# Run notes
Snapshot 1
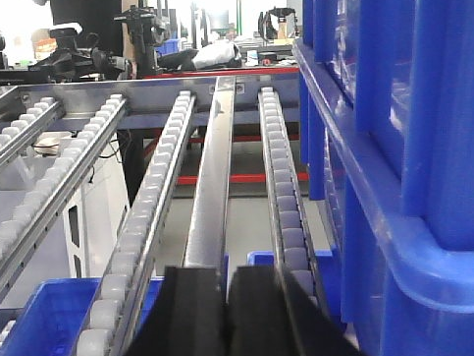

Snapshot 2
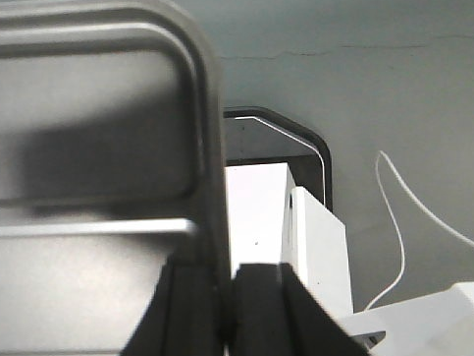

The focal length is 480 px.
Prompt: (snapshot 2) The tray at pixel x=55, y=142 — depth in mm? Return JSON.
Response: {"estimate_mm": 132}

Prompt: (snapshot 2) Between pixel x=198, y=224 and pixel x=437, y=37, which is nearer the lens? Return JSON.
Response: {"estimate": "pixel x=198, y=224"}

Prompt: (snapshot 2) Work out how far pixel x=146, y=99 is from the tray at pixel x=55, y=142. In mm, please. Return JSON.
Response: {"estimate_mm": 29}

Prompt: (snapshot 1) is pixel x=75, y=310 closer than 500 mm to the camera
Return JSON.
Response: {"estimate": false}

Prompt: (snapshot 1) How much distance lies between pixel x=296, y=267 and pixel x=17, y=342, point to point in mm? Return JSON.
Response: {"estimate_mm": 740}

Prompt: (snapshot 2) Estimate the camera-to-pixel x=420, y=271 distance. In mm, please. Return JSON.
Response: {"estimate_mm": 1322}

